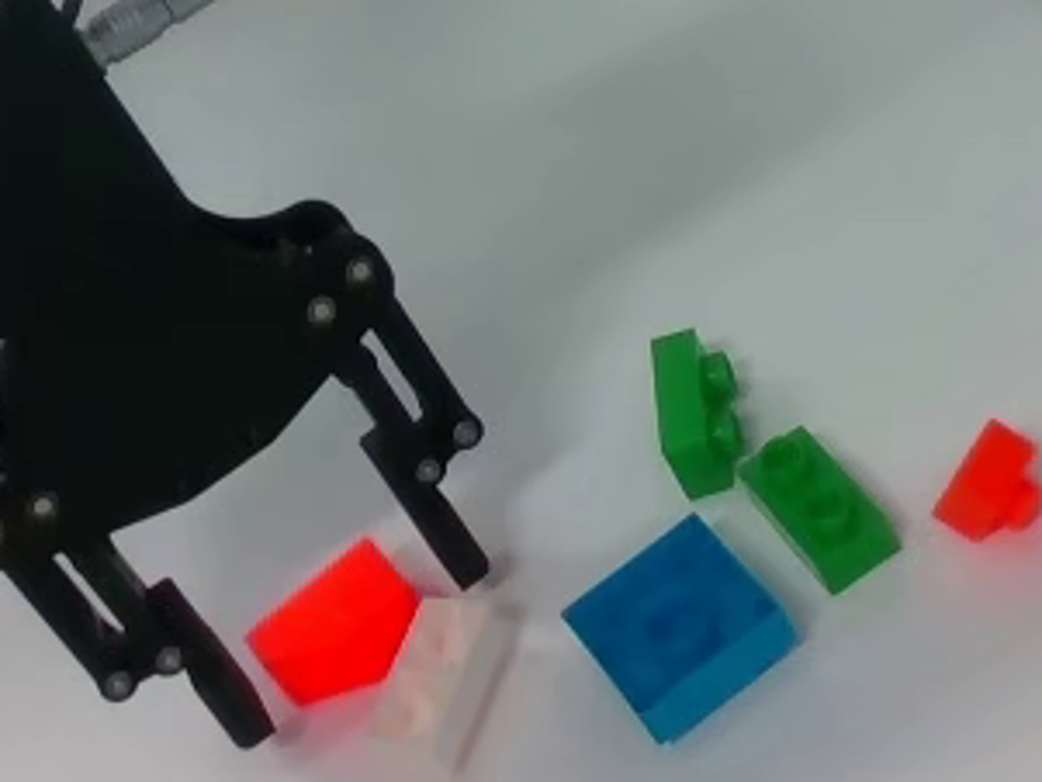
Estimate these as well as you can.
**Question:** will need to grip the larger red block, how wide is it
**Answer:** Best guess: 3.3 cm.

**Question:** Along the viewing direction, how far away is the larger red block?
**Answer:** 40.9 cm from the camera.

